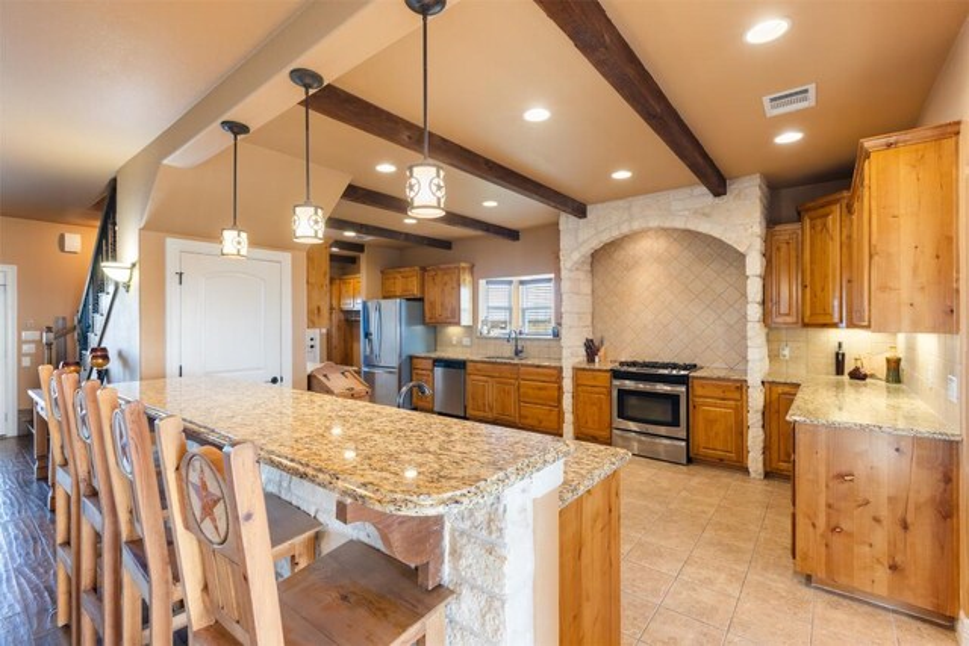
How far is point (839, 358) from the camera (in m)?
4.145
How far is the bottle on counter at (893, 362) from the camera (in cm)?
358.8
